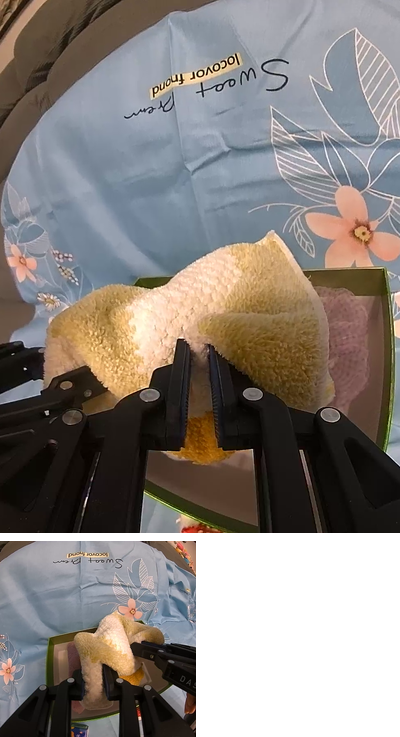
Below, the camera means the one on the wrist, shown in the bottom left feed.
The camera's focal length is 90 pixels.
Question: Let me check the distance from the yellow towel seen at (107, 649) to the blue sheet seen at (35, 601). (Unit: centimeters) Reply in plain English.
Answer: Straight-line distance, the yellow towel seen at (107, 649) to the blue sheet seen at (35, 601): 20.9 centimeters.

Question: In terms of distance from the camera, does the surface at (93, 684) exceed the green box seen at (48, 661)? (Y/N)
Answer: N

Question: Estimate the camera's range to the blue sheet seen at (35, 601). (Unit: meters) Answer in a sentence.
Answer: The blue sheet seen at (35, 601) sits 0.176 meters from the camera.

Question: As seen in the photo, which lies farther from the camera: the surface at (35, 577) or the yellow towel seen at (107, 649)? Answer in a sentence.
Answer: Ranking the surface at (35, 577) and the yellow towel seen at (107, 649) by depth, the farther comes out as the surface at (35, 577).

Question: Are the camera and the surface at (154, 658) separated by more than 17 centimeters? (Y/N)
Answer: N

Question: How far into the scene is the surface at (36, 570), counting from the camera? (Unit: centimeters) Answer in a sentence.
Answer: Seen from the camera, the surface at (36, 570) lies at a depth of 13.5 centimeters.

